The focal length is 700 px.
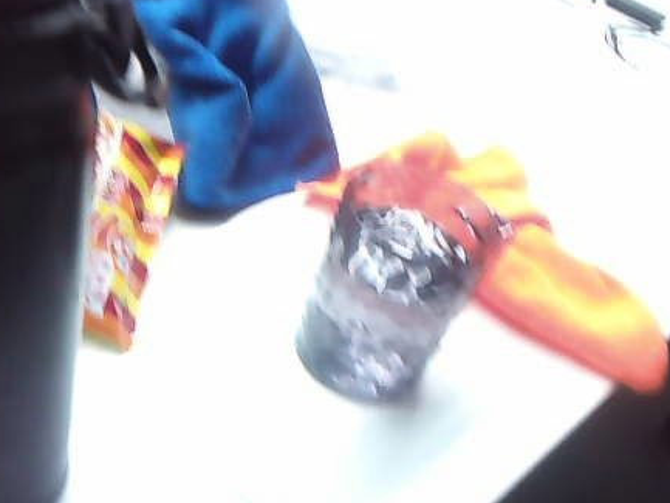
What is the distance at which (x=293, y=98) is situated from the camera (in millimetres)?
455

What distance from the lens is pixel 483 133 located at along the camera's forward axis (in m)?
0.609

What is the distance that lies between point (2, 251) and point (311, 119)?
12.35 inches

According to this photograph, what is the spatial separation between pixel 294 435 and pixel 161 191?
6.02 inches

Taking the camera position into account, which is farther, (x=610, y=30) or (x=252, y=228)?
(x=610, y=30)

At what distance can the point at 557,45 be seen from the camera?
0.845m

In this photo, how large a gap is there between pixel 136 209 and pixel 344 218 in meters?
0.118

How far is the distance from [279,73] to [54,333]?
286mm

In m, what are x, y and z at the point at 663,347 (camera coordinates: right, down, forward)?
(0.192, 0.056, 0.405)

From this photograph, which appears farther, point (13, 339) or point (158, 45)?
point (158, 45)

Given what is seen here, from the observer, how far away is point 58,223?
176 millimetres

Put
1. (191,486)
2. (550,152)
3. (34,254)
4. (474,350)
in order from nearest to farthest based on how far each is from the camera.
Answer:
(34,254) < (191,486) < (474,350) < (550,152)

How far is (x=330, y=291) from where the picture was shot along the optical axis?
0.318m

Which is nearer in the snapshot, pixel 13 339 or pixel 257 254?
pixel 13 339

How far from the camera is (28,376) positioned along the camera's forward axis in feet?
0.670

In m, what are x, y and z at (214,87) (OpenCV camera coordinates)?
(-0.069, -0.095, 0.410)

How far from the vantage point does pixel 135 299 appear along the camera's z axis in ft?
1.133

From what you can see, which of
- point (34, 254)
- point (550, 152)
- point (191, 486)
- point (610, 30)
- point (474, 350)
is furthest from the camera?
point (610, 30)

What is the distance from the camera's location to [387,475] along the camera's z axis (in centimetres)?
31.9

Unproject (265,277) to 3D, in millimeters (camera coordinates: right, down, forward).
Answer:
(-39, 15, 395)

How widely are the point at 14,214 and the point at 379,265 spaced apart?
161 mm

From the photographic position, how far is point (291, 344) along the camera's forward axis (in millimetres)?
363

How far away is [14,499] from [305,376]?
0.145 metres
